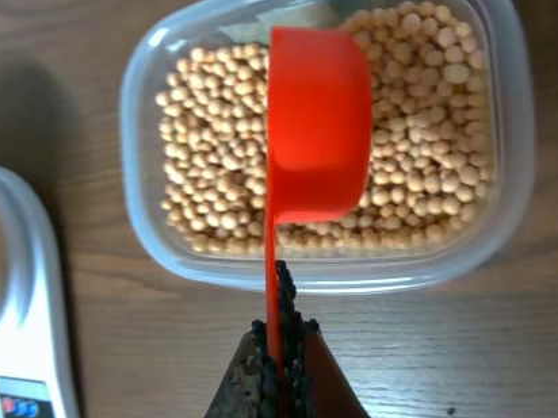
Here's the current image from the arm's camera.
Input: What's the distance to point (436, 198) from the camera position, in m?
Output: 0.163m
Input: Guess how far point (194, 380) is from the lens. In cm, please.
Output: 27.6cm
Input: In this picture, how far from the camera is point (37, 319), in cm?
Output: 30.4cm
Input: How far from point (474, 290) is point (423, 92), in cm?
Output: 9.8cm
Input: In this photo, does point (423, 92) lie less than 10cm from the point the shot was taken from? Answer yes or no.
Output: no
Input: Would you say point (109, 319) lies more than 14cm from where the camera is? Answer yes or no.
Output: yes
